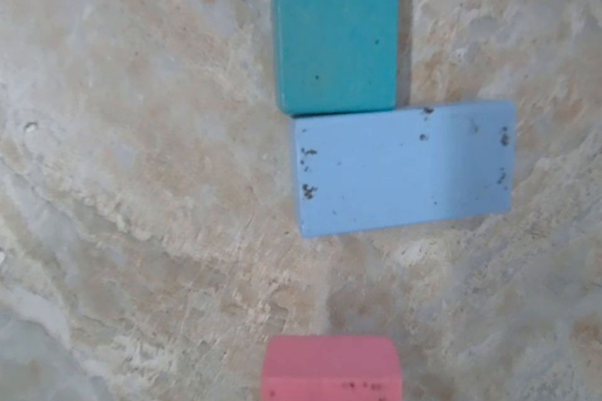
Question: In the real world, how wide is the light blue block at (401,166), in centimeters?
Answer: 2.9

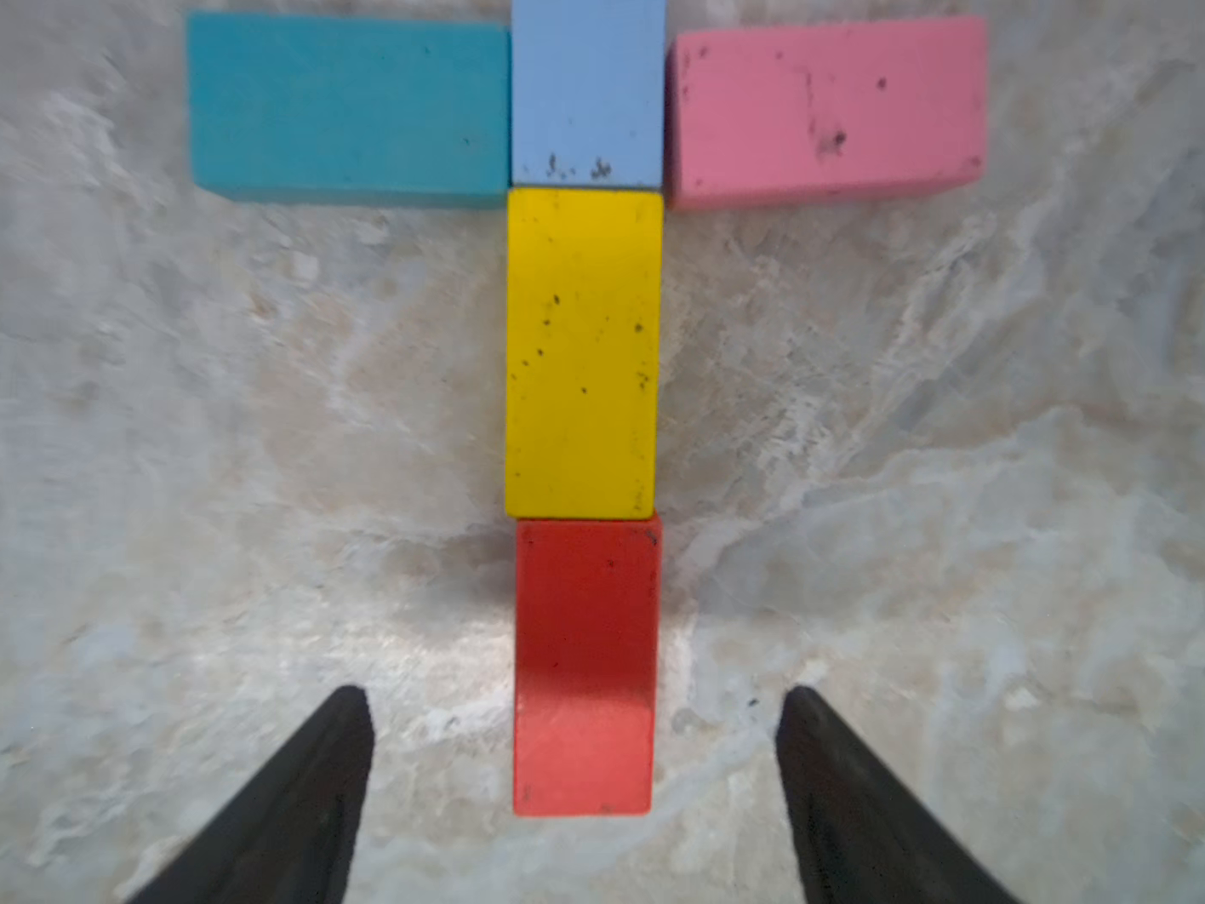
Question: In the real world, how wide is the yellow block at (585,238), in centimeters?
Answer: 2.9

